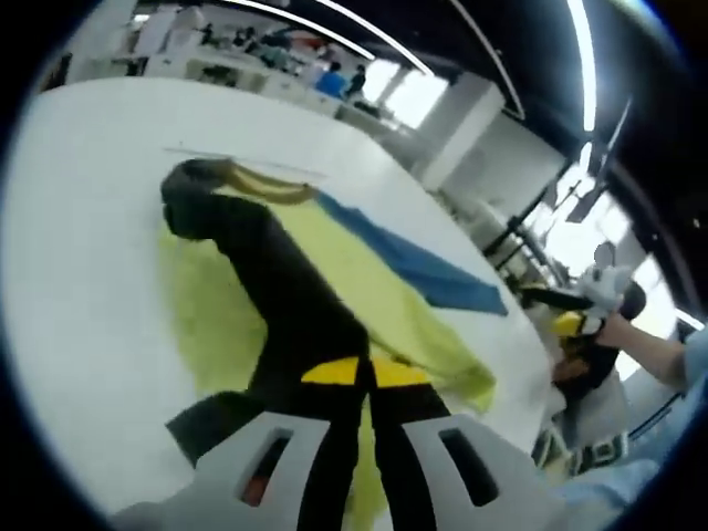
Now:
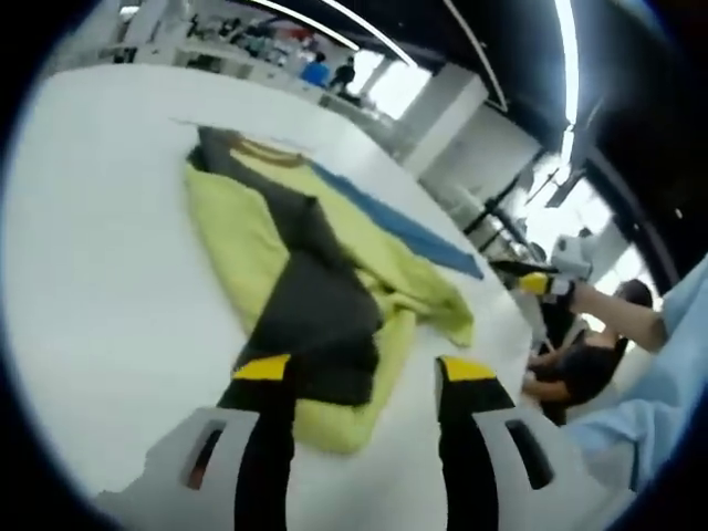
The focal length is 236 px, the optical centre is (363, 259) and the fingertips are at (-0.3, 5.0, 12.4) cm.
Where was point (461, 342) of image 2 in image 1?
[482, 407]
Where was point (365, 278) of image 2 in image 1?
[375, 355]
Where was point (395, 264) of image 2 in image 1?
[412, 329]
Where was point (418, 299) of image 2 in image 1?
[437, 371]
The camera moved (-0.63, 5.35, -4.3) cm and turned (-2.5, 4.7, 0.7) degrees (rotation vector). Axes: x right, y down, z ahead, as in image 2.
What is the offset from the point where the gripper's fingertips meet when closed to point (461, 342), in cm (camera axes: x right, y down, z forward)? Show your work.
In image 1: (482, 407)
Lens distortion: too large to triangulate
Depth ≈ 26.9 cm
Right of the camera ≈ 12.6 cm
Down from the camera ≈ 10.6 cm
From the fingertips = (right, down, depth) - fingertips = (12.6, 10.6, 26.9) - (-0.3, 5.0, 12.4) = (12.9, 5.6, 14.5) cm
Between the fingers? no
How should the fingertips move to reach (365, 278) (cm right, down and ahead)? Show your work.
In image 1: (375, 355)
Lens distortion: too large to triangulate
Depth ≈ 23.9 cm
Right of the camera = (x - centre x) · depth / focal length = (365 - 363) · 23.9 / 236 = 0.2 cm
Down from the camera = (y - centre y) · depth / focal length = (278 - 259) · 23.9 / 236 = 1.9 cm
From the fingertips = (right, down, depth) - fingertips = (0.2, 1.9, 23.9) - (-0.3, 5.0, 12.4) = (0.5, -3.1, 11.5) cm
Between the fingers? no
